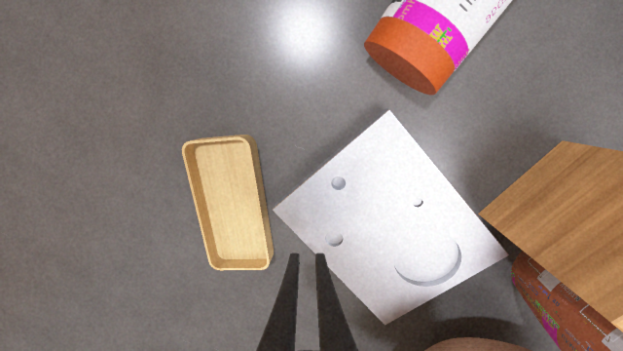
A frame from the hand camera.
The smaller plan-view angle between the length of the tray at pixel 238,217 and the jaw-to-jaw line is 84°.
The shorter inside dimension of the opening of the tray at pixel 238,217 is 5.4 cm.
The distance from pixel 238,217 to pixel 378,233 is 12.4 cm.
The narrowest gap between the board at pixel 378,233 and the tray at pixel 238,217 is 1.0 cm.
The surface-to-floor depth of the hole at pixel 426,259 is 0.6 cm.
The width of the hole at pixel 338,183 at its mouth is 1.1 cm.
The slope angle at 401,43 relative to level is 21°.
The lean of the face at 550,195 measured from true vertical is 0°.
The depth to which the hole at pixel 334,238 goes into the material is 0.4 cm.
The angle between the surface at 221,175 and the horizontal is 0°.
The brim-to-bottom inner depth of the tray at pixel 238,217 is 1.3 cm.
